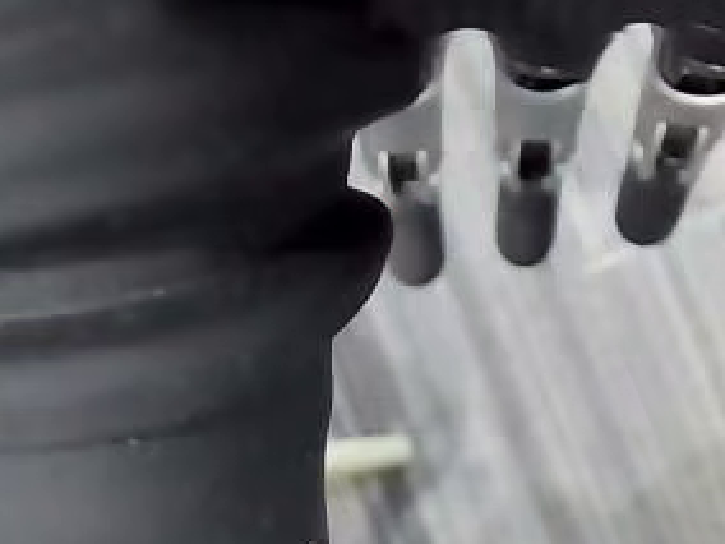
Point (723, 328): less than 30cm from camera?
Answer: No
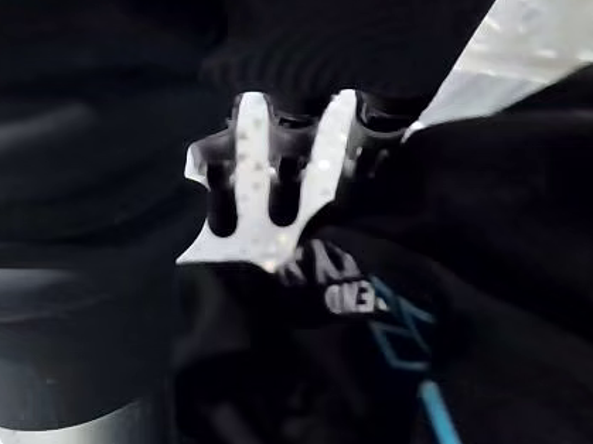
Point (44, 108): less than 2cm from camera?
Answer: No
